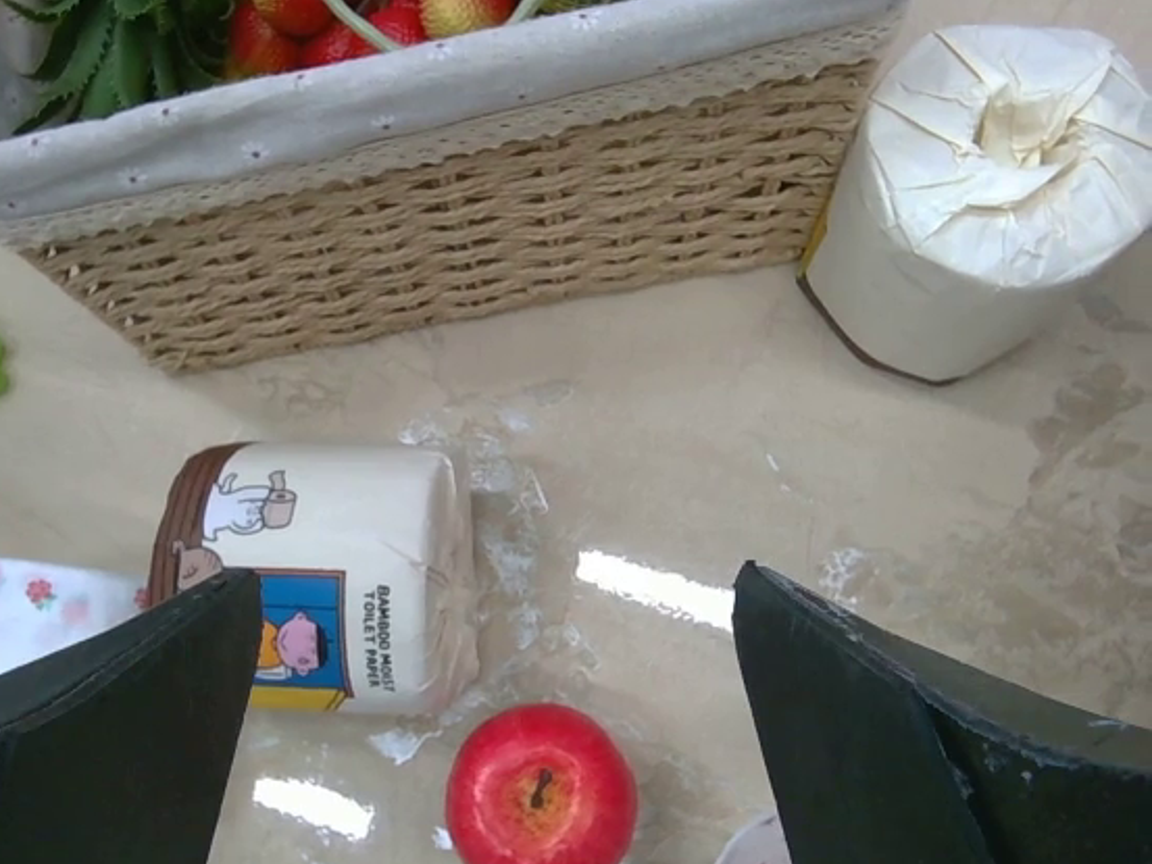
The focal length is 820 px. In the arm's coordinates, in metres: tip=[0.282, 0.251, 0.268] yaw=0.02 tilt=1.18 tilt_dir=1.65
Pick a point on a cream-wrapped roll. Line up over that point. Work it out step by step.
Cream-wrapped roll: at (353, 536)
Where the gripper would land: (577, 682)
Offset right in the image ≈ -0.076 m
Offset up in the image ≈ 0.047 m
Image right, in the arm's axes = (cos(yaw), sin(yaw)) = (cos(0.02), sin(0.02)) = (1.000, 0.020)
Image up, in the arm's axes = (-sin(yaw), cos(yaw)) = (-0.020, 1.000)
Move = offset right * image right + offset up * image up = -0.076 * (1.000, 0.020) + 0.047 * (-0.020, 1.000) = (-0.077, 0.045) m
Target = tip + move = (0.282, 0.251) + (-0.077, 0.045) = (0.205, 0.296) m
Length of the move = sqrt((-0.077)^2 + 0.045^2) = 0.089 m
Lined up before the move (within 0.02 m)? 0.089 >= 0.02, so no
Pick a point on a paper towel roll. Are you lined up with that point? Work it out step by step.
Paper towel roll: at (996, 173)
Where the gripper would land: (577, 682)
Offset right in the image ≈ 0.164 m
Offset up in the image ≈ 0.172 m
Image right, in the arm's axes = (cos(yaw), sin(yaw)) = (cos(0.02), sin(0.02)) = (1.000, 0.020)
Image up, in the arm's axes = (-sin(yaw), cos(yaw)) = (-0.020, 1.000)
Move = offset right * image right + offset up * image up = 0.164 * (1.000, 0.020) + 0.172 * (-0.020, 1.000) = (0.161, 0.175) m
Target = tip + move = (0.282, 0.251) + (0.161, 0.175) = (0.443, 0.426) m
Length of the move = sqrt(0.161^2 + 0.175^2) = 0.238 m
Lined up (within 0.02 m)? 0.238 >= 0.02, so no
